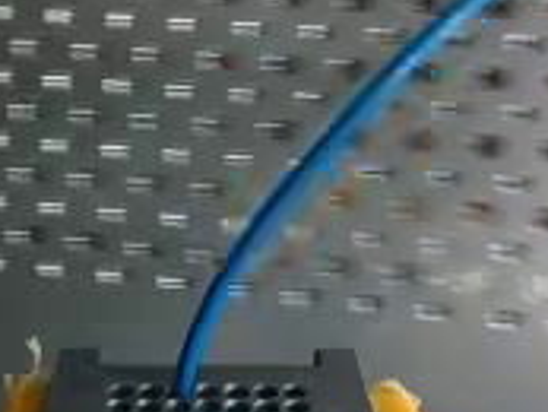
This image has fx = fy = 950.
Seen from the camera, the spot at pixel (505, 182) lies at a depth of 11 in.
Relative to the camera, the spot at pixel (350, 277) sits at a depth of 11 in.
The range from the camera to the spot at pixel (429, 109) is 11 in.
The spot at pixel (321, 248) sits 12 in from the camera.
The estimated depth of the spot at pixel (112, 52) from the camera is 12 in.
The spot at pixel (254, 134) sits 12 in from the camera.
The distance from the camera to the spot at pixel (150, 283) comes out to 12 in.
